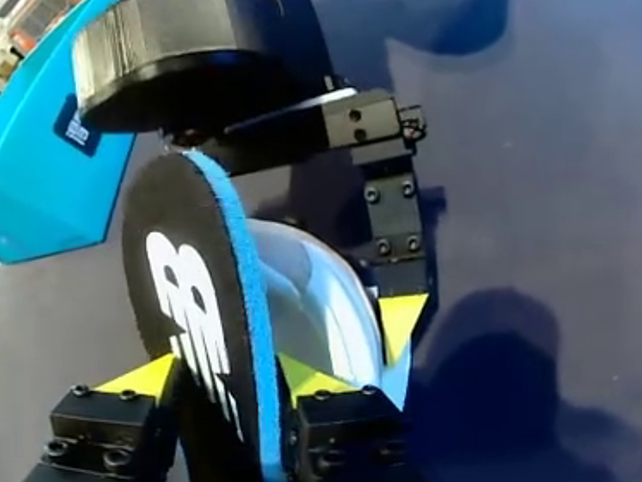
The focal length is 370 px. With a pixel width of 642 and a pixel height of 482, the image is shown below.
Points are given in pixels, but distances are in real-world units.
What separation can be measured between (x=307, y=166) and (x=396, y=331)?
14.7 centimetres

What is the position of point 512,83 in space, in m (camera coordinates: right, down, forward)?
(0.138, -0.101, 0.209)

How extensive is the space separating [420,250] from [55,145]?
327mm

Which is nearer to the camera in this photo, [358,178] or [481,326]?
[481,326]

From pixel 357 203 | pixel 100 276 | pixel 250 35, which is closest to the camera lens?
pixel 250 35

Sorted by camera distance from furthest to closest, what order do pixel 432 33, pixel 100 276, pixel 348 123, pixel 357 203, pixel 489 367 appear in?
1. pixel 100 276
2. pixel 432 33
3. pixel 357 203
4. pixel 489 367
5. pixel 348 123

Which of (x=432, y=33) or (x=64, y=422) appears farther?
(x=432, y=33)

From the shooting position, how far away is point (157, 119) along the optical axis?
0.100 meters

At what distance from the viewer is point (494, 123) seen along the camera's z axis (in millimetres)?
205

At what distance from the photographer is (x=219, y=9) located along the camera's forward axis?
79 millimetres

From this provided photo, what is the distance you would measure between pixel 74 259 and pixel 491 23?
1.525ft

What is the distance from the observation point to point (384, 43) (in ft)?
0.879

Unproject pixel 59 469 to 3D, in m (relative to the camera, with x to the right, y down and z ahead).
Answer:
(-0.052, 0.052, 0.052)

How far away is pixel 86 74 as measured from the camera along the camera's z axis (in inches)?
2.98

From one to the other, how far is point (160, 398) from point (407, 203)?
0.345ft

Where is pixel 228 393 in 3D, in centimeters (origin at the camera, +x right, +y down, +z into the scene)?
(-2.2, 4.0, 8.6)

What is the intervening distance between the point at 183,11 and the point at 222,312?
0.076 metres

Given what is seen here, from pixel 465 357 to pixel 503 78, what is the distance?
179 millimetres

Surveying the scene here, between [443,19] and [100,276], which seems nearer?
[443,19]

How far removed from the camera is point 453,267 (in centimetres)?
18.6

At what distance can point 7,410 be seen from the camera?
282 mm

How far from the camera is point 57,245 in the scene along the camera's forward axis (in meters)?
0.326

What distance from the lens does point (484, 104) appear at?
21.2 cm
